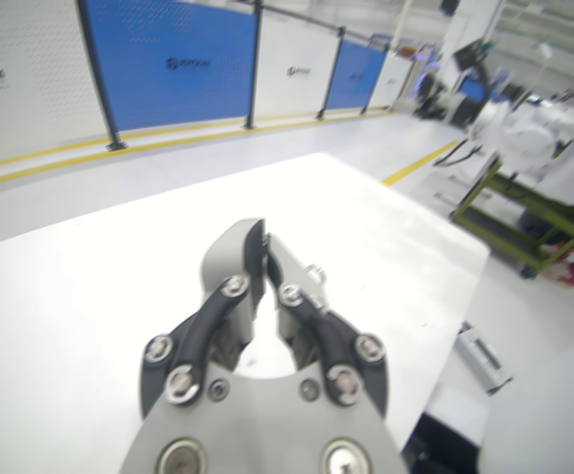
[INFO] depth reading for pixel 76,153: 156.5 centimeters
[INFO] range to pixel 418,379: 28.4 centimeters
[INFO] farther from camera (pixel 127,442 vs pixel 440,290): pixel 440,290
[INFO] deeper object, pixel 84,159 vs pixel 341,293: pixel 84,159
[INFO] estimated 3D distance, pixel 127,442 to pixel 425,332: 42.7 centimeters
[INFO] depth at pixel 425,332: 34.0 centimeters
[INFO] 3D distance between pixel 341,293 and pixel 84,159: 205.2 centimeters
